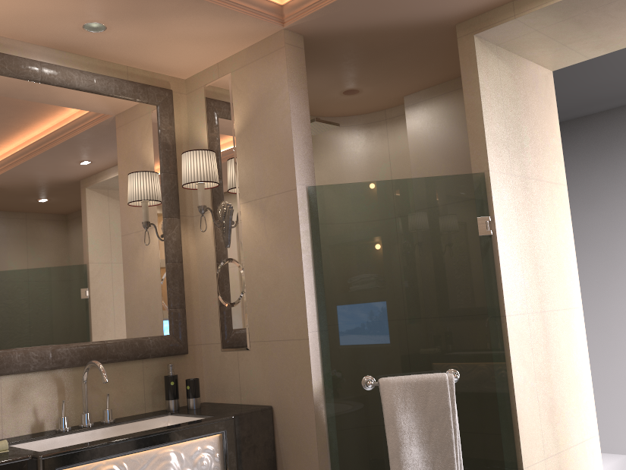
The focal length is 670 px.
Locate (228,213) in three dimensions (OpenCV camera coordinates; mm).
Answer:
(-403, -101, 3178)

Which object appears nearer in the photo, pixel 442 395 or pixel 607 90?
pixel 442 395

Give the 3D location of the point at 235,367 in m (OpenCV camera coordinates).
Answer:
(-0.36, 0.62, 3.13)

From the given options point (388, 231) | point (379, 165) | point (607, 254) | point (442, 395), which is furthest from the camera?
point (388, 231)

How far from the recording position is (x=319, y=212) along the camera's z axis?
21.1 ft

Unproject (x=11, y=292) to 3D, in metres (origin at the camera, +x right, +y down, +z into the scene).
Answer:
(-1.21, 0.23, 2.66)

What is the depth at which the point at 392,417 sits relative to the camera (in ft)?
8.91

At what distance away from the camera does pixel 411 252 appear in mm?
6450

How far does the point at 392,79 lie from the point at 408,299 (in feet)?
9.78

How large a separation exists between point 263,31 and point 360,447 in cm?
398

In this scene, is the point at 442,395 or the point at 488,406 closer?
the point at 442,395

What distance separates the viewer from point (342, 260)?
636 centimetres

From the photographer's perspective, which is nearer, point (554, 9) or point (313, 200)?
point (554, 9)

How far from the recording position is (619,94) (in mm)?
4947

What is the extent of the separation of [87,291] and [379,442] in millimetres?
3702

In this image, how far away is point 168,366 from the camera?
307 centimetres

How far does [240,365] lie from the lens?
3113 millimetres

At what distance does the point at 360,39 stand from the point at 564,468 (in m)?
2.18

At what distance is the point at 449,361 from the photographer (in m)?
6.05

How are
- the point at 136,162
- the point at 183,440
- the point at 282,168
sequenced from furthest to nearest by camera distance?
the point at 136,162 > the point at 282,168 > the point at 183,440

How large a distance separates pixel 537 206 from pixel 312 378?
1.38 m

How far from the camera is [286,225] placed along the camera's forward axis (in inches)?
115

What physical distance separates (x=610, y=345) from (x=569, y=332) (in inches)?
88.5
